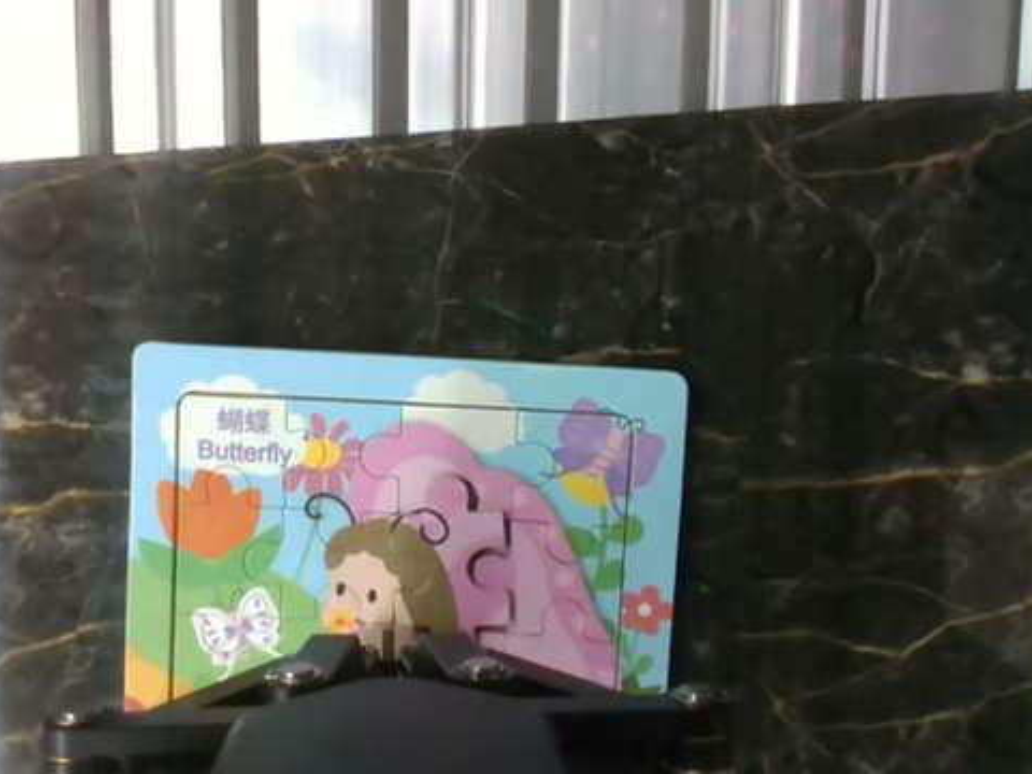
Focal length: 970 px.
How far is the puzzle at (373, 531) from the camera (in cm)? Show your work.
Physical size ~ 14.7 cm
Opposite edges: (132, 525), (675, 539)
Size in the image = sqrt((675 - 132)**2 + (539 - 525)**2) = 543 px
Depth = focal length * physical size / size in the image = 970 * 14.7 / 543 = 26.3 cm
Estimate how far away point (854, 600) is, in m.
0.259
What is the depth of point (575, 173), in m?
0.253
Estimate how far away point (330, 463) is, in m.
0.260
